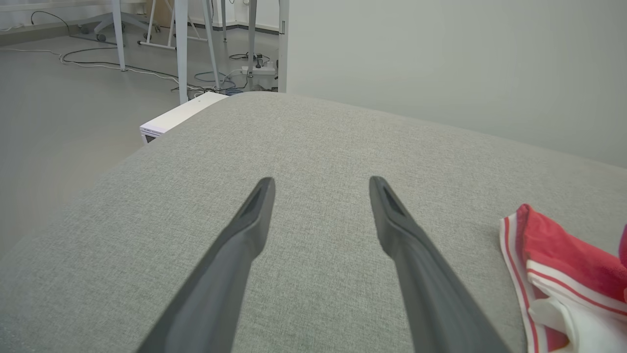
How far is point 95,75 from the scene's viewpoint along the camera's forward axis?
154.7 centimetres

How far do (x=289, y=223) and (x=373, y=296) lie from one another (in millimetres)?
96

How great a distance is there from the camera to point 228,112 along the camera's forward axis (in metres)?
0.419

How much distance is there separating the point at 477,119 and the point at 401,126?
374 millimetres

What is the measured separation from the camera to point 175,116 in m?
0.777

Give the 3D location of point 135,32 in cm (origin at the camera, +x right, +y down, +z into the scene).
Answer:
(-182.8, -139.2, 237.9)

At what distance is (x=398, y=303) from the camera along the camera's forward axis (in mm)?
186

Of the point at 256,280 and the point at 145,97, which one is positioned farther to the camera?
the point at 145,97

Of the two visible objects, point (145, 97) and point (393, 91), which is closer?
point (393, 91)

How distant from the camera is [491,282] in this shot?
0.658ft

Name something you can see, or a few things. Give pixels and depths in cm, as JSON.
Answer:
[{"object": "garment", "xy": [554, 250], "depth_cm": 19.6}]

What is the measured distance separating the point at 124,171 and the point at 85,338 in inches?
7.20

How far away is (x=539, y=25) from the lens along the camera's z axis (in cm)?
49.2

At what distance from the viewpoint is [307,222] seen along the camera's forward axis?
0.233 meters

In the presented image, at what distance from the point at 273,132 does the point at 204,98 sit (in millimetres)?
682

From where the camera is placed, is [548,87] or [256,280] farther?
[548,87]

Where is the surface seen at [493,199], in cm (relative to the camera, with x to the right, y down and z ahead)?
(21.2, 3.8, 27.6)

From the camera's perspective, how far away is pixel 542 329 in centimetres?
17.5
